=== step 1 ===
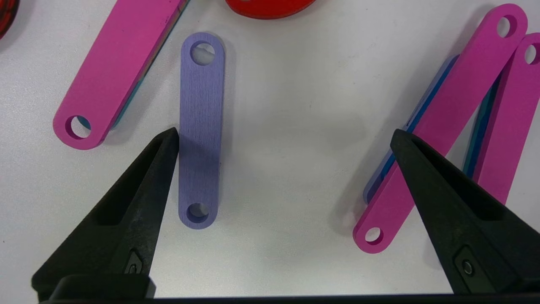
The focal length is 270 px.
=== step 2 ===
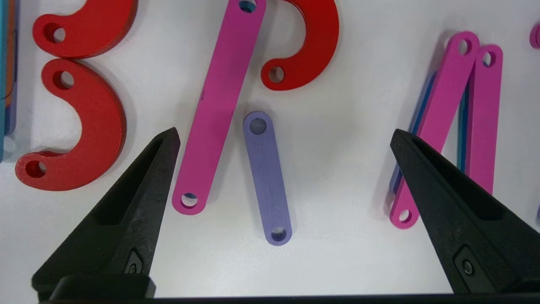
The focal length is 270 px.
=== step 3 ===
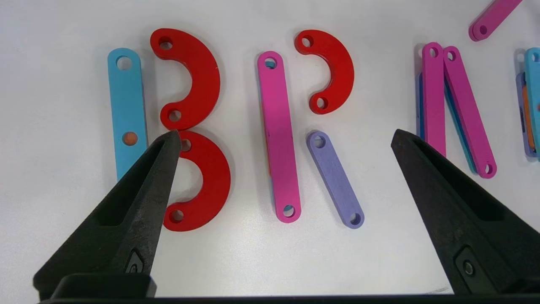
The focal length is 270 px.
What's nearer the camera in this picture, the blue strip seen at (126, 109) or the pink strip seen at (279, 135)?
the blue strip
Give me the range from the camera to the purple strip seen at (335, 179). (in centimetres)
22.2 cm
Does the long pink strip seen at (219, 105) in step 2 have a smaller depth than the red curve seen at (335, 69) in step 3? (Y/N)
Y
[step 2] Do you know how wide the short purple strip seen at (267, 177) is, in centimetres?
1.8 cm
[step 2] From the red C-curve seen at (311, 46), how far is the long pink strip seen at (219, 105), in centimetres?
6.3 cm
